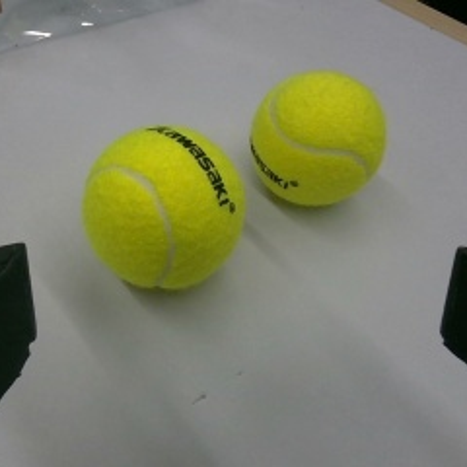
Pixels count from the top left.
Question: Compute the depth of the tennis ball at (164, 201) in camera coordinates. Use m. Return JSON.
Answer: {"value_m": 0.146}

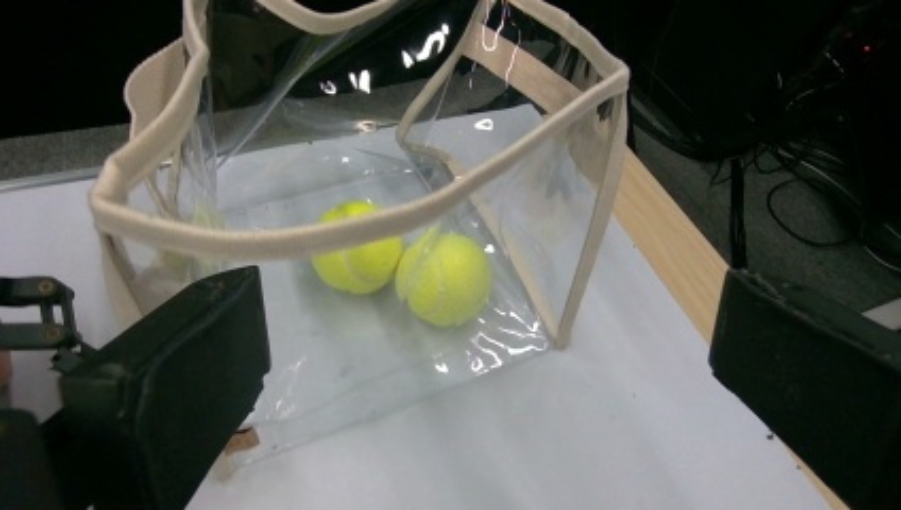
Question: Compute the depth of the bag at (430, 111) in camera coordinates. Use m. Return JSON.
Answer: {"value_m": 0.384}

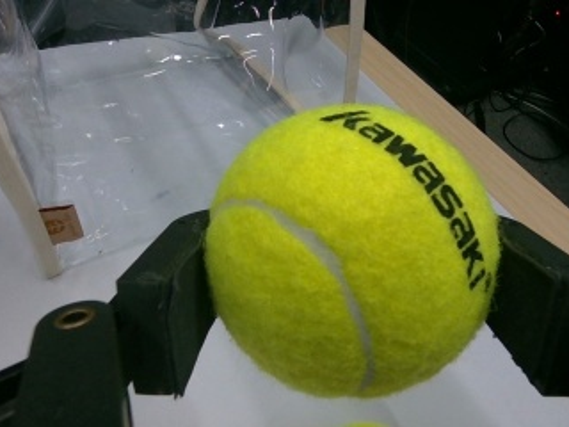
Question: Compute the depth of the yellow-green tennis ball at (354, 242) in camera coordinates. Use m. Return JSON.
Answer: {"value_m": 0.065}

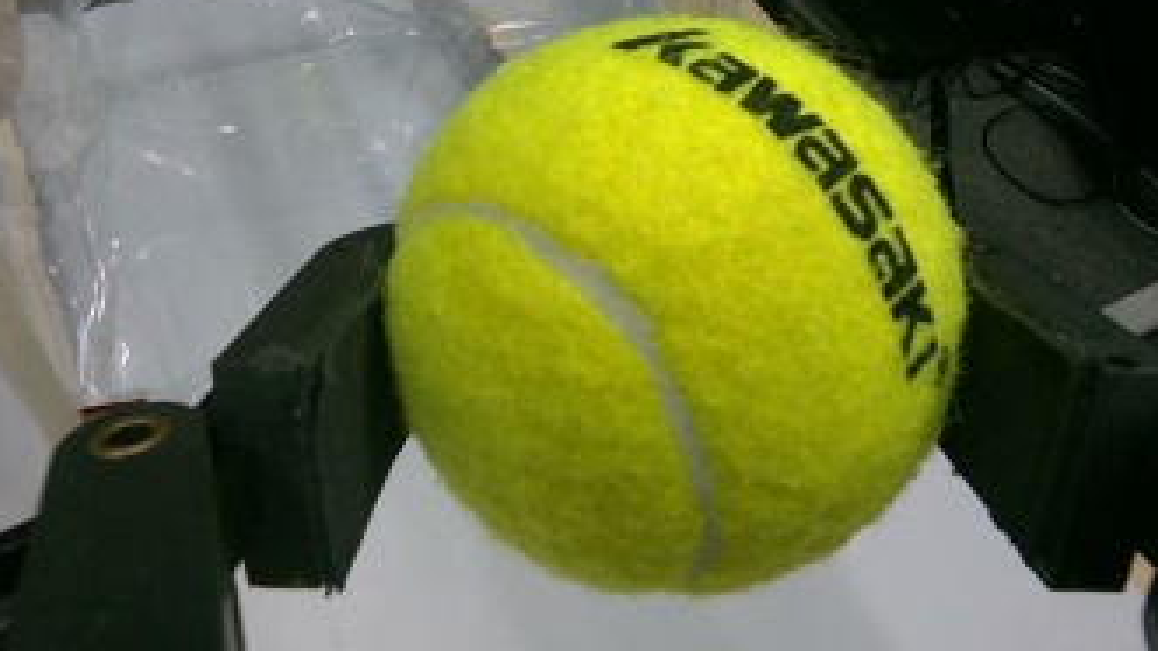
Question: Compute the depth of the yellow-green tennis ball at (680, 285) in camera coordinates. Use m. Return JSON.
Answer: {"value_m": 0.066}

